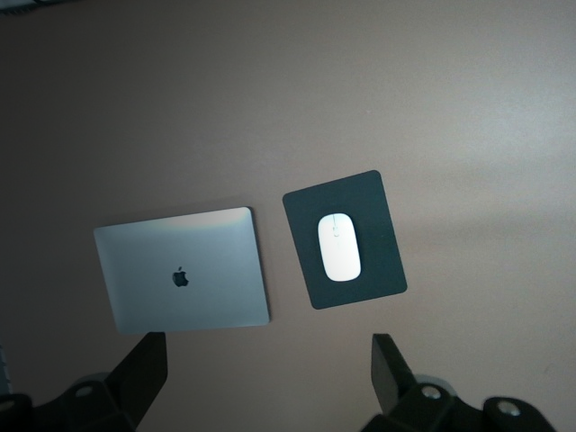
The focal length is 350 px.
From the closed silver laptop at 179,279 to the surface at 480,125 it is 557 mm.
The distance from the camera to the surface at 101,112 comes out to 613 mm.
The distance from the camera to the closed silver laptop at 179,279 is 628 mm.
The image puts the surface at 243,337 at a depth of 639 mm.
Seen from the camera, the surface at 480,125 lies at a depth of 523 mm.
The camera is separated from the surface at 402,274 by 575 mm.
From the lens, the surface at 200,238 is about 609 mm away.
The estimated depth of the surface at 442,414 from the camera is 95 mm.
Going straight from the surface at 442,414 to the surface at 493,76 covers 556 mm.
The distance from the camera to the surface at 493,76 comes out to 510 mm.
